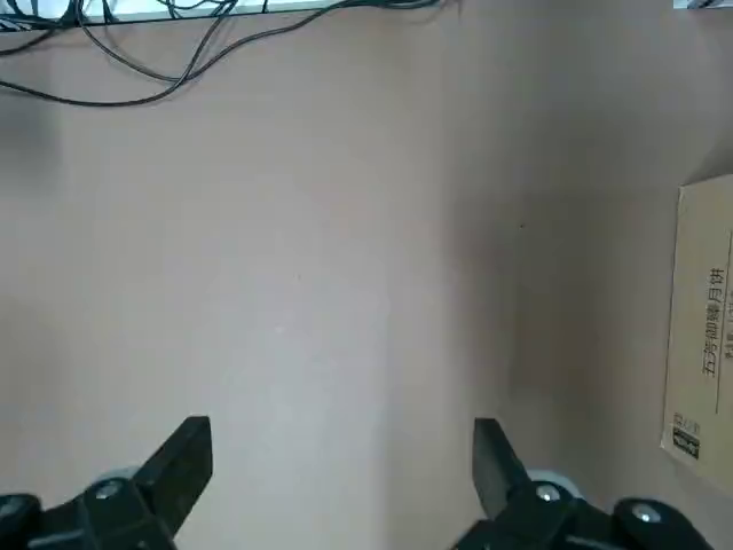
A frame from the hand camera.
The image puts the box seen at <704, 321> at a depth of 508 millimeters.
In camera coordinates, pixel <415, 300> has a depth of 588 millimeters.
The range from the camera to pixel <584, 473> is 583 millimeters.
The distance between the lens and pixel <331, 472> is 601 millimeters.
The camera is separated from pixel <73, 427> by 617 millimeters.
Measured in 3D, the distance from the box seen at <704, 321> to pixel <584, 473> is 244 millimeters.
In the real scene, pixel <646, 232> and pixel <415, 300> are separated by 311 millimeters, point to point.
